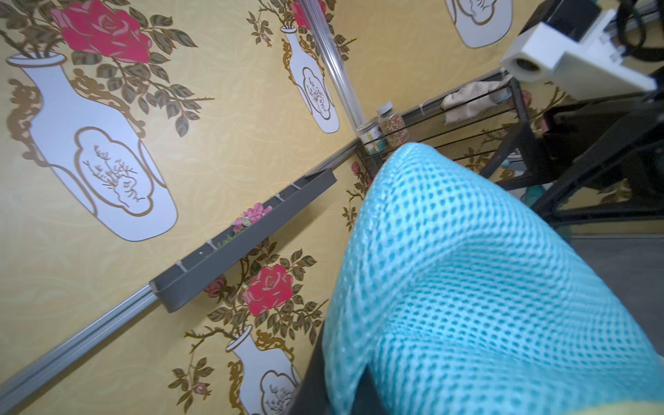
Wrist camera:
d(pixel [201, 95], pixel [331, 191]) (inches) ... 17
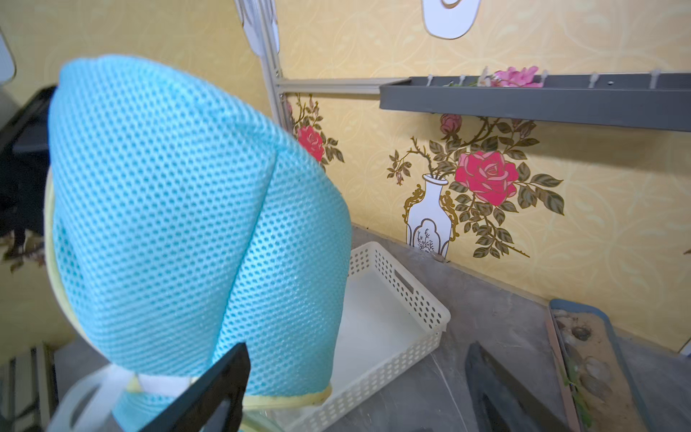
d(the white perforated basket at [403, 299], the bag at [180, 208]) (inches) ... 20
